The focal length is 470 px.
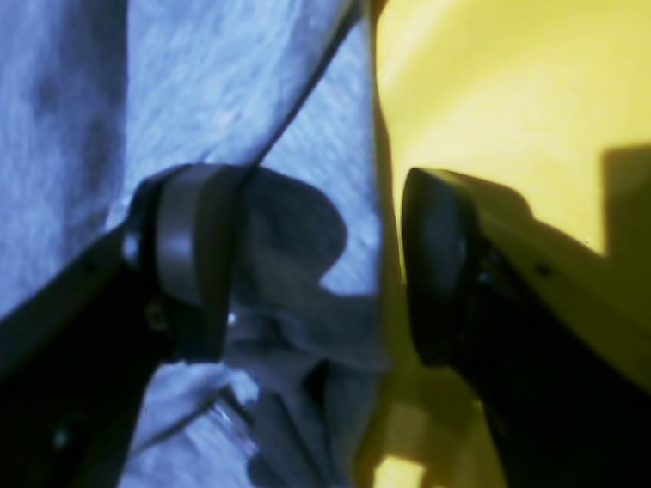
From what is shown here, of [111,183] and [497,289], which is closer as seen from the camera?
[497,289]

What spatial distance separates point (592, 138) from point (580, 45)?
1.9cm

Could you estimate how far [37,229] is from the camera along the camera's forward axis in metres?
0.152

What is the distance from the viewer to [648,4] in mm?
92

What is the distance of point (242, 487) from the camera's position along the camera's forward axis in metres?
0.134

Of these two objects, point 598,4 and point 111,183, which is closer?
point 598,4

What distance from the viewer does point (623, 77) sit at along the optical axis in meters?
0.096

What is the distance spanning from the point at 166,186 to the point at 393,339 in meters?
0.064

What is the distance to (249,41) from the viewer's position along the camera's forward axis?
113 millimetres

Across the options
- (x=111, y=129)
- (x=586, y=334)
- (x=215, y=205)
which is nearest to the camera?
(x=586, y=334)

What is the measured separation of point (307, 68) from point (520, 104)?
49 mm

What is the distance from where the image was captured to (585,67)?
0.098 m

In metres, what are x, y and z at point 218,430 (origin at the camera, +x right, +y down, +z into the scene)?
(-0.029, 0.050, 0.127)

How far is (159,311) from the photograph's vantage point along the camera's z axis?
8.8 cm

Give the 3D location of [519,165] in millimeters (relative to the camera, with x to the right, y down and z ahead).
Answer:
(44, -18, 106)

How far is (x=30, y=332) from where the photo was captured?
6.4 cm

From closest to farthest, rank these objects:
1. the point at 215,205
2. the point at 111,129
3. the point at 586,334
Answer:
1. the point at 586,334
2. the point at 215,205
3. the point at 111,129

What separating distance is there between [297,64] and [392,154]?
1.23 inches

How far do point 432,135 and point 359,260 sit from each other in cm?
3.5

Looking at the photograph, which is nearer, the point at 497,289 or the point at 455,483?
the point at 497,289

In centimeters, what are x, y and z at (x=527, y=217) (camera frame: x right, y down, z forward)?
(4.6, -0.6, 10.8)

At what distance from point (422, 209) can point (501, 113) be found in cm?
3.2

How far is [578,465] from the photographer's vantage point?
6.6 cm
